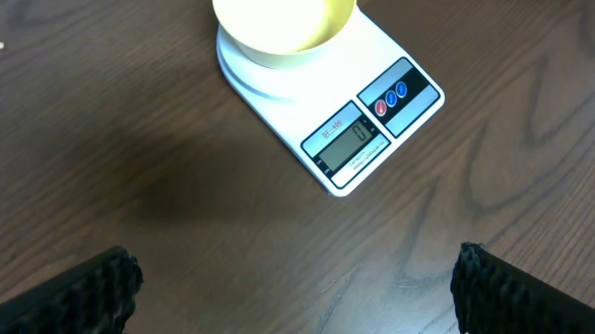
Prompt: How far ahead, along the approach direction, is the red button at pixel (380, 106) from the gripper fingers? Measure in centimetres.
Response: 23.0 centimetres

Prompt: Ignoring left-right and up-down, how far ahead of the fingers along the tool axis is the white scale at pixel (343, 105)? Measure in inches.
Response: 8.9 inches

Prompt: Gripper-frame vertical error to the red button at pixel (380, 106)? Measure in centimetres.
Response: Down by 2.7 centimetres

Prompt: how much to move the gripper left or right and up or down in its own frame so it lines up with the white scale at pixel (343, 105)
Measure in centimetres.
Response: Right by 4.3 centimetres; down by 2.5 centimetres

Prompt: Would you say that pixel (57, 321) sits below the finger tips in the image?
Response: Yep

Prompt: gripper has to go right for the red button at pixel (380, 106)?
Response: Yep

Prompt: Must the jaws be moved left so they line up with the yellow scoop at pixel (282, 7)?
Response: Yep

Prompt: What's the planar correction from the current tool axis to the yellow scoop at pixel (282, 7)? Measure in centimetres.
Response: Left by 1.5 centimetres; up by 5.7 centimetres

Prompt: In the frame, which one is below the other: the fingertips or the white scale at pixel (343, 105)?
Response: The fingertips

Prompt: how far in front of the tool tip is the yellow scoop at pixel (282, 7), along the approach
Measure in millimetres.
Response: 270 millimetres

